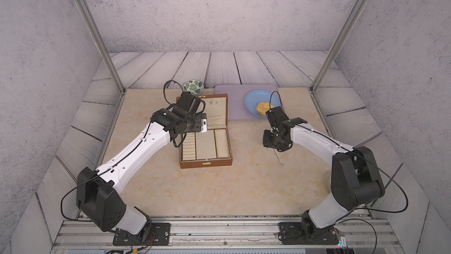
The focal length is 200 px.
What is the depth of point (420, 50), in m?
0.63
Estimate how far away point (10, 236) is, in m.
0.57
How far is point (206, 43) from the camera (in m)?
1.04
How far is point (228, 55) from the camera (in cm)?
108.7
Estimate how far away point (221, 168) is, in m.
0.91
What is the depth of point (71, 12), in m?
0.83
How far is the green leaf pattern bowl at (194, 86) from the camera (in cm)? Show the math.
Endpoints: (184, 82), (203, 89)
Actual size ≈ 11.7 cm
Apparent size = sqrt((203 - 184)^2 + (89 - 82)^2) = 20 px
Depth = focal length * actual size / apparent size = 200 * 11.7 / 20 = 117.0 cm
